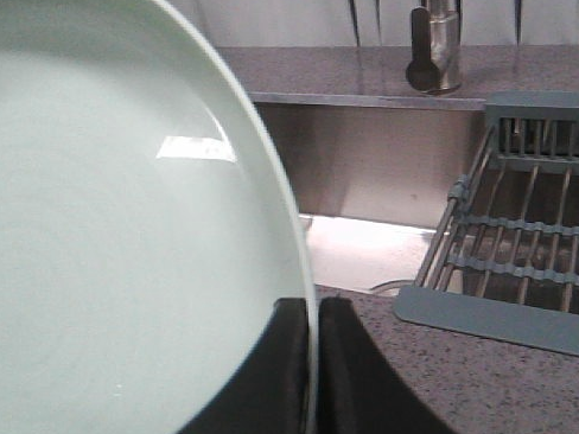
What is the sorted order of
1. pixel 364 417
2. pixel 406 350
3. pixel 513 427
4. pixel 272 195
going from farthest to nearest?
pixel 406 350, pixel 513 427, pixel 272 195, pixel 364 417

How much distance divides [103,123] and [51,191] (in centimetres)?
2.3

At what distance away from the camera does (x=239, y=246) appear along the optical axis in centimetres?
15.0

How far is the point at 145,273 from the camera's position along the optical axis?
155 mm

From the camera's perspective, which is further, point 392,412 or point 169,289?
point 169,289

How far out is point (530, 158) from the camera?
2.272 ft

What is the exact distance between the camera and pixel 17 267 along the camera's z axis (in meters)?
0.16

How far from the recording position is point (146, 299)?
15.4 cm

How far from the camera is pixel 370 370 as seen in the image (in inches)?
3.46

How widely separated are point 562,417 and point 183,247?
0.29m

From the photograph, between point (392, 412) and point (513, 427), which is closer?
point (392, 412)

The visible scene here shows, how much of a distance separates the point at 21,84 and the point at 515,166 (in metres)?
0.64

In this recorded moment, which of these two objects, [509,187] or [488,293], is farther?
[509,187]

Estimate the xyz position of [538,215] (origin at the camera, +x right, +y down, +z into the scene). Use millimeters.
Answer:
(271, -2, 631)

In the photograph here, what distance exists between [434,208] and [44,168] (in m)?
0.69

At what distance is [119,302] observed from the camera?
15.5 cm

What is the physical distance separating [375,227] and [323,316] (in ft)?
2.50

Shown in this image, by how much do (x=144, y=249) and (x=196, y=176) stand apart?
23 millimetres

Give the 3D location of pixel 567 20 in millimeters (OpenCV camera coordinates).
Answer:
(369, -261, 760)

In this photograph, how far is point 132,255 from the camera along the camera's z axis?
0.16 m

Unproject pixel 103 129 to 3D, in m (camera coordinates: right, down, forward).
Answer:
(-0.050, -0.023, 0.160)

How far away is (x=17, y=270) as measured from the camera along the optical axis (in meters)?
0.16

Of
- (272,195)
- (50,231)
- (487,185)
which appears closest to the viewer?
(272,195)
